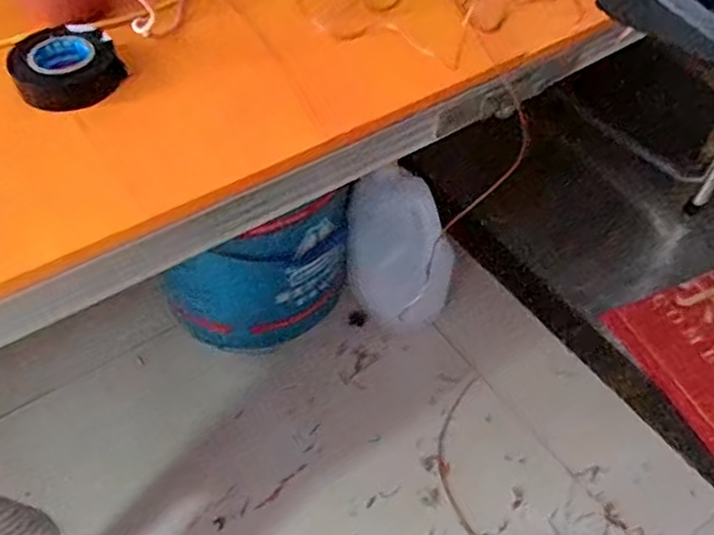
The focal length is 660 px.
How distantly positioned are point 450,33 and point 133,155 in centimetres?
21.4

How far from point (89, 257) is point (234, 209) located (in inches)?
3.27

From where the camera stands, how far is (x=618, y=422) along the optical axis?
32.55 inches

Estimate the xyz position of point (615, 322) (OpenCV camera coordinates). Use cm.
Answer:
(36.4, 7.8, 92.9)

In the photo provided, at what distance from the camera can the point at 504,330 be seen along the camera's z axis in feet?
2.971

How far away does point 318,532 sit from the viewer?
746 mm

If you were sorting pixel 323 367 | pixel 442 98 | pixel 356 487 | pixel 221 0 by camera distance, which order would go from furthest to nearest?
pixel 323 367 > pixel 356 487 > pixel 221 0 > pixel 442 98

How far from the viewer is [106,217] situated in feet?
1.121

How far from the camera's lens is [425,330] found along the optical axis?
2.957 ft

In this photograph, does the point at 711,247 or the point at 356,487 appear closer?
the point at 356,487

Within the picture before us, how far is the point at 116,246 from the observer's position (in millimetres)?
338

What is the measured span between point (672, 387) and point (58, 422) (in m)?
0.794

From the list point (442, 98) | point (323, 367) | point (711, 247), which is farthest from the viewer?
point (711, 247)

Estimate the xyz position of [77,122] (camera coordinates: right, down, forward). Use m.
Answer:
(-0.159, -0.083, 0.373)

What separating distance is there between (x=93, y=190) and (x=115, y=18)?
133 mm

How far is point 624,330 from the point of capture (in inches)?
36.24

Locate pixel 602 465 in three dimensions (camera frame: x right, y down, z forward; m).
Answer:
(0.300, 0.243, 0.800)

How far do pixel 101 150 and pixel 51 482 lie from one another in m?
0.585

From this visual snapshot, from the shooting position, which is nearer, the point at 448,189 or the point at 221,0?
the point at 221,0

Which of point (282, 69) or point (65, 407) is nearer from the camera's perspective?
point (282, 69)

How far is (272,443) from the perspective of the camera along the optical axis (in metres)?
0.811

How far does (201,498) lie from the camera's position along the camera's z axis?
77.2cm

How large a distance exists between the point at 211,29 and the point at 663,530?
71.7 cm
